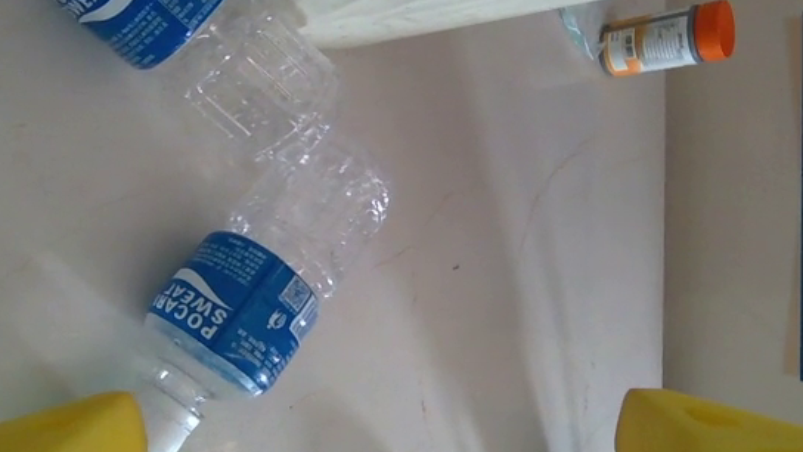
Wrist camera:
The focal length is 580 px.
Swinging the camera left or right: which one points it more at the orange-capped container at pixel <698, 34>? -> Right.
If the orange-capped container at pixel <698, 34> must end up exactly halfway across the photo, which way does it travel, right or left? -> Left.
